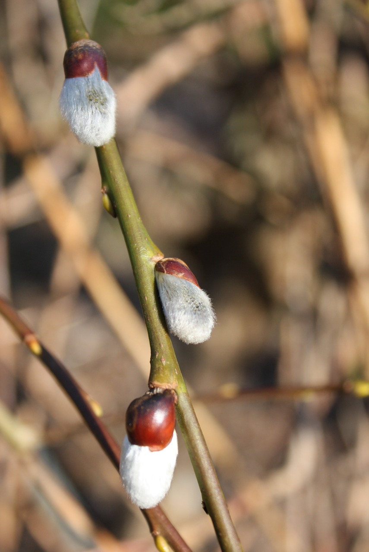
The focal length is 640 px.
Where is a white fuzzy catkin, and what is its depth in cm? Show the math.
Position in the image: (89, 108)
Edge pixels: (80, 76), (99, 145)
Size in the image = sqrt((99 - 80)^2 + (145 - 76)^2) = 72 px
Actual size: about 1.0 cm
Depth = focal length * actual size / size in the image = 640 * 1.0 / 72 = 8.9 cm
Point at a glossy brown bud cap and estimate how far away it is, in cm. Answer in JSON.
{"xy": [151, 420], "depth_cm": 7.8}
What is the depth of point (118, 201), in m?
0.090
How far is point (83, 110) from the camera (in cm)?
8.9
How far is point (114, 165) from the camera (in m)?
0.091
